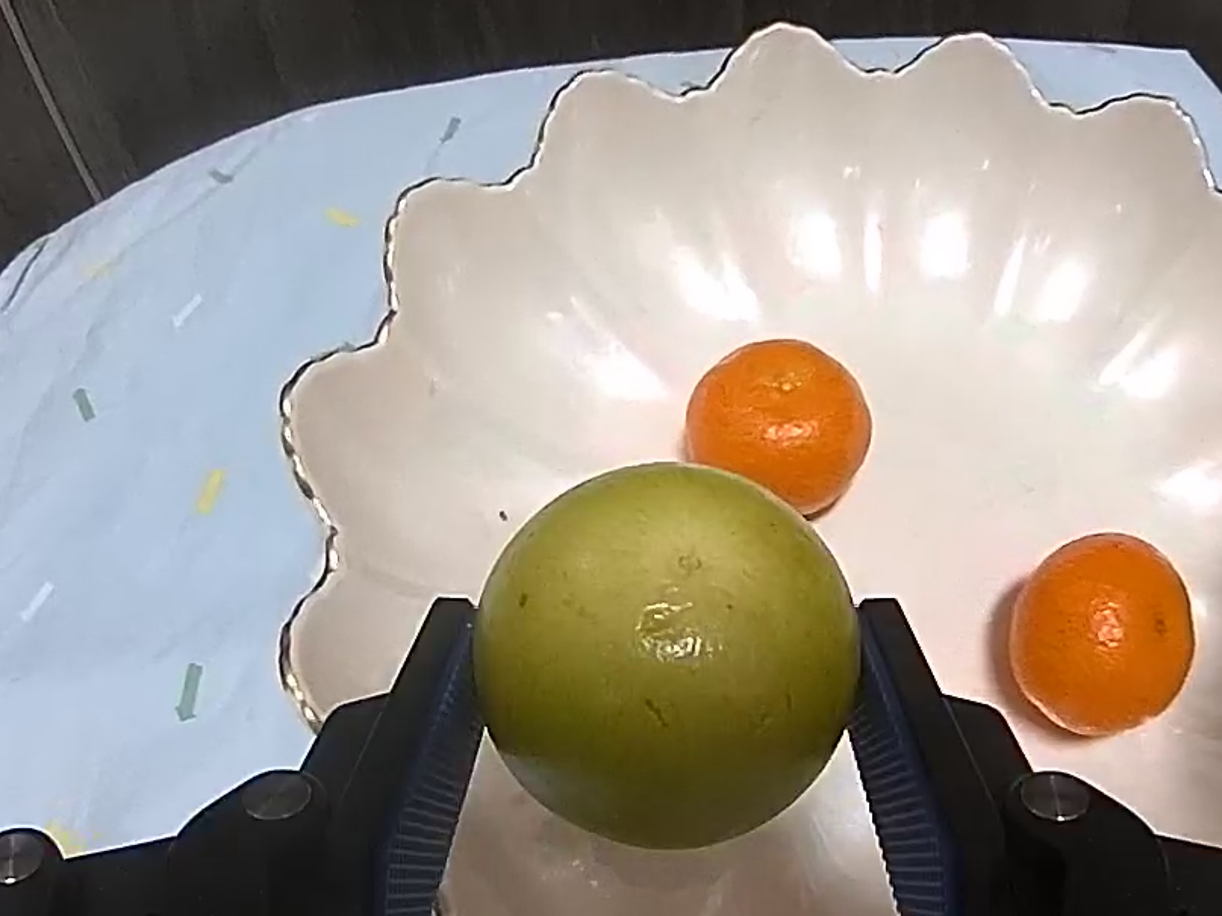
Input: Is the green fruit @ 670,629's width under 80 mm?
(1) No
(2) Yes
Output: 2
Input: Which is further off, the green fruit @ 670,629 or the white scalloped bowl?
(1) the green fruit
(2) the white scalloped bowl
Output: 2
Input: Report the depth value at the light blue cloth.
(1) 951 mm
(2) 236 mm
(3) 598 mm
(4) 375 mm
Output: 2
